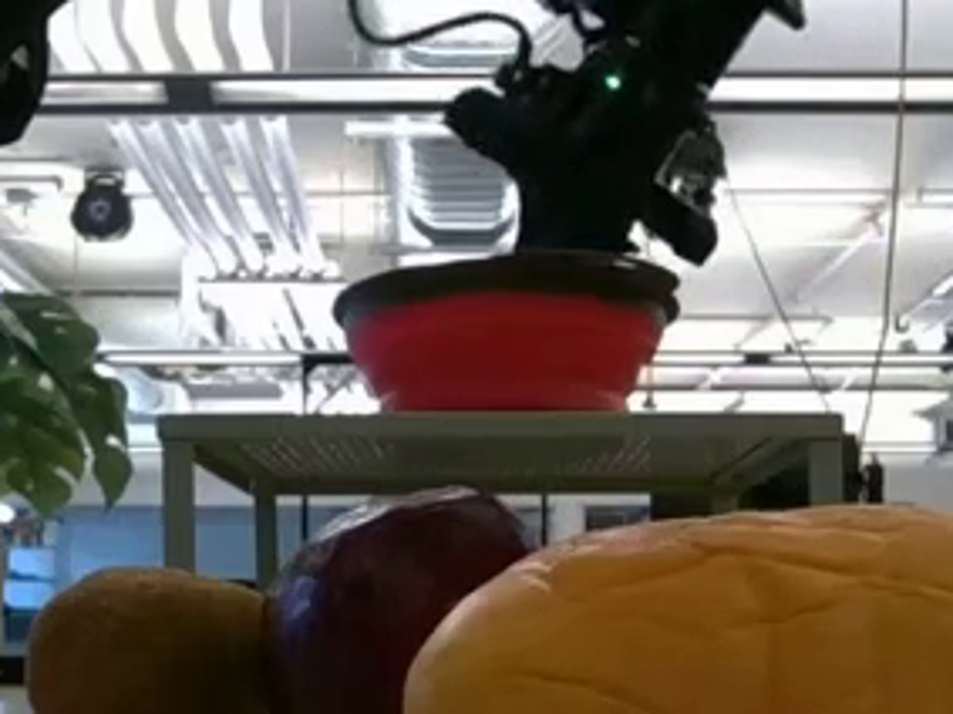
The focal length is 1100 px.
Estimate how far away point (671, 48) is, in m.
0.55
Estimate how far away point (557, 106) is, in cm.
59.3
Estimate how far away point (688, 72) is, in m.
0.56
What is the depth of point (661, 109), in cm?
55.9
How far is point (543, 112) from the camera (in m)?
0.61
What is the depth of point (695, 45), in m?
0.55
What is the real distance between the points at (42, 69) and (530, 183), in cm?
23.0
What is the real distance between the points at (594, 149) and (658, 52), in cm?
5.6
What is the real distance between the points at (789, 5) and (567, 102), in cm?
11.8
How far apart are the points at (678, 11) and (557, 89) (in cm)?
7.8
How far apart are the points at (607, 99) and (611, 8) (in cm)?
6.4
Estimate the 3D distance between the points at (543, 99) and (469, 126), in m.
0.08
